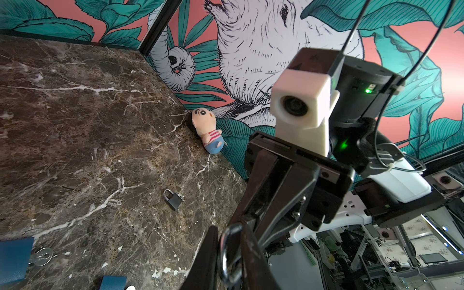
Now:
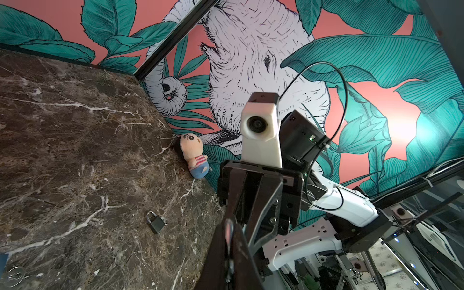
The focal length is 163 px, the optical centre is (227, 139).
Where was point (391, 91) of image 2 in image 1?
[451, 31]
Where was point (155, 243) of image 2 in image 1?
[174, 219]
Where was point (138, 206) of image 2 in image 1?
[154, 185]
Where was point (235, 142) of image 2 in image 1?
[250, 113]
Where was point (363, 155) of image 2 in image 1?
[403, 118]
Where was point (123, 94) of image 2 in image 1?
[128, 72]
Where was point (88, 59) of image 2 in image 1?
[88, 36]
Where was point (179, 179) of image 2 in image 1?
[194, 155]
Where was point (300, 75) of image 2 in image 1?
[326, 24]
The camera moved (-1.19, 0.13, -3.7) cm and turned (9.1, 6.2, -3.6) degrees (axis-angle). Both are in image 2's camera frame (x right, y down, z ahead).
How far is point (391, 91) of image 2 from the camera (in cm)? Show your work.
Same point in image 1: (451, 31)
Lens distortion: small, but non-square pixels can throw off triangulation
Depth by eye ~ 58.3 cm
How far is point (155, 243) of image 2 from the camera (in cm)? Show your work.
Same point in image 1: (174, 219)
Lens distortion: small, but non-square pixels can throw off triangulation
Depth by eye ~ 37.9 cm
